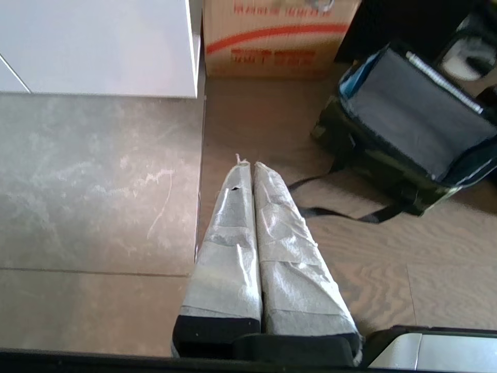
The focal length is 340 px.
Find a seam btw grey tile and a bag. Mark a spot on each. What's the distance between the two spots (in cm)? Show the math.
Seam btw grey tile: at (63, 190), depth ≈ 74.4 cm
Bag: at (404, 130), depth ≈ 79.9 cm
Gap in the image plane ≈ 80.3 cm
Depth gap = 79.9 - 74.4 = 5.5 cm
Straight-line distance = √(gap in the image plane² + depth gap²) = √(80.3² + 5.5²) = 80.5 cm
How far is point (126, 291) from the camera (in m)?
0.667
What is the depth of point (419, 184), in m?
0.619
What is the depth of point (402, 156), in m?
0.614
